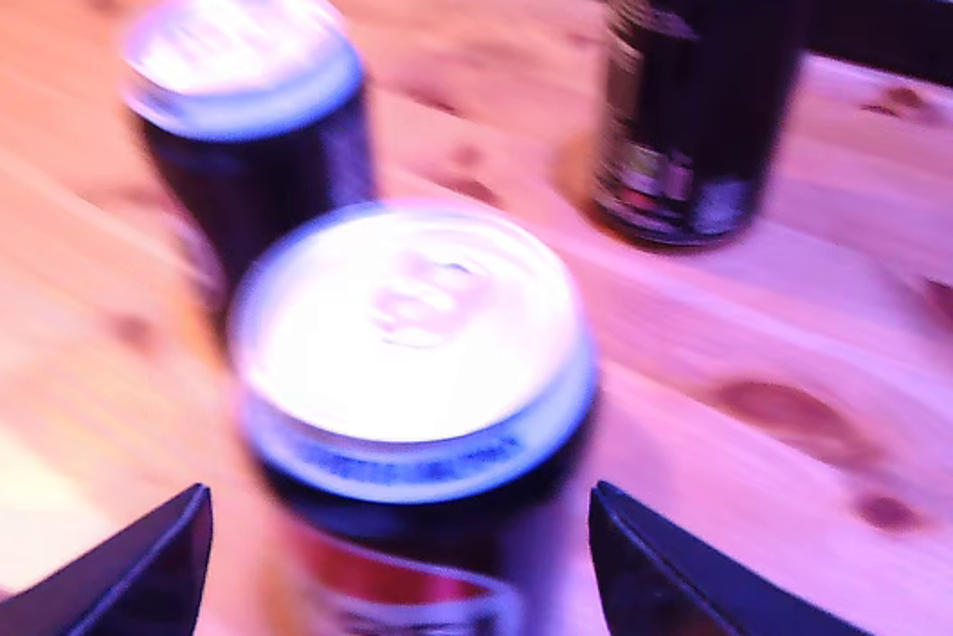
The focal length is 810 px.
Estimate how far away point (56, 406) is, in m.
0.280
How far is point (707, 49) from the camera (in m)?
0.244
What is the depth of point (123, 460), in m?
0.261
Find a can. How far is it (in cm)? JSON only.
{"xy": [415, 361], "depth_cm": 12.7}
